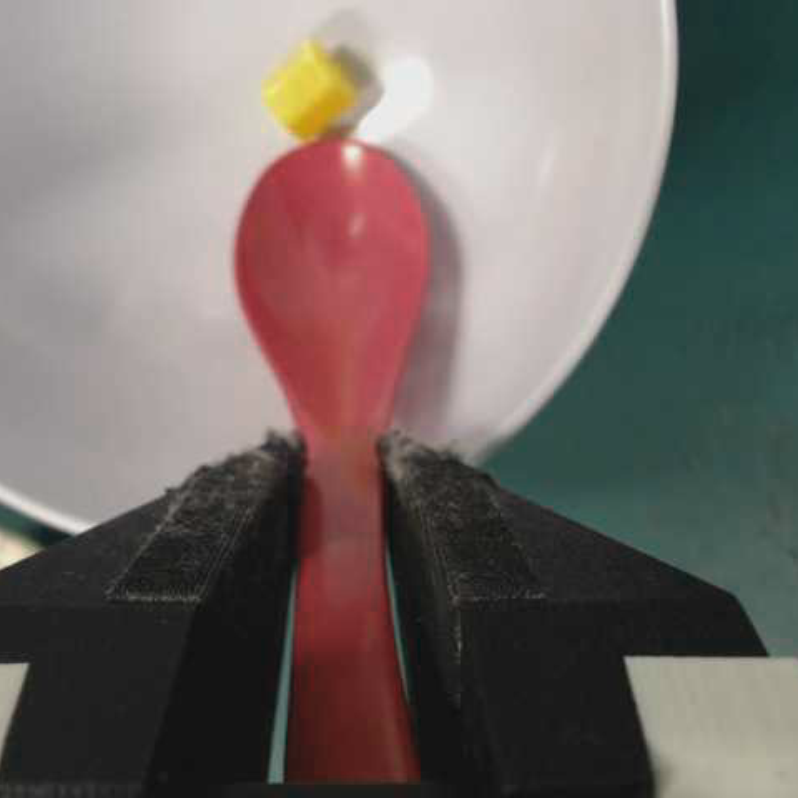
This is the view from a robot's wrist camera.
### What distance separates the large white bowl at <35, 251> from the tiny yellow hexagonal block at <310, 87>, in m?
It's about 0.064 metres.

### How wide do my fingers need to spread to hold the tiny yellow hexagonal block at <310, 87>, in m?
It's about 0.015 metres across.

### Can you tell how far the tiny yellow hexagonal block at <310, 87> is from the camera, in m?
The tiny yellow hexagonal block at <310, 87> sits about 0.209 metres away.

